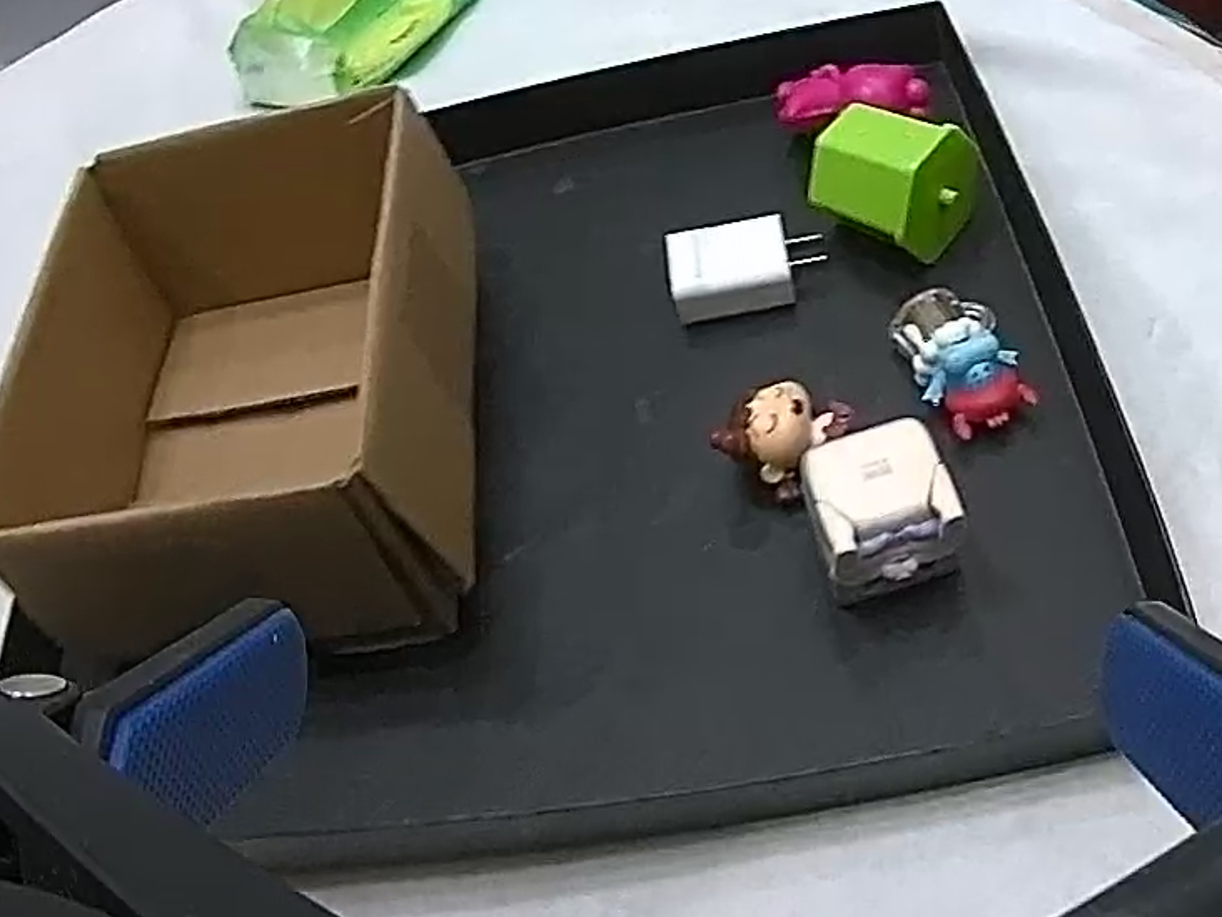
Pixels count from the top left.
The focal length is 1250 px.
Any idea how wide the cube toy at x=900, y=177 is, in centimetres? About 4.5 centimetres.
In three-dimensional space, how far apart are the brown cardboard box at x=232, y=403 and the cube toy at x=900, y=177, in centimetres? Looks like 27.7 centimetres.
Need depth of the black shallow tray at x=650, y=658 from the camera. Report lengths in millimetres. 384 millimetres, roughly.
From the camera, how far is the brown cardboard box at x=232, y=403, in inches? 18.8 inches, roughly.
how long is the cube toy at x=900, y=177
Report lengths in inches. 2.6 inches end to end.
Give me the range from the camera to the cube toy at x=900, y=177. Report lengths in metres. That's 0.448 metres.
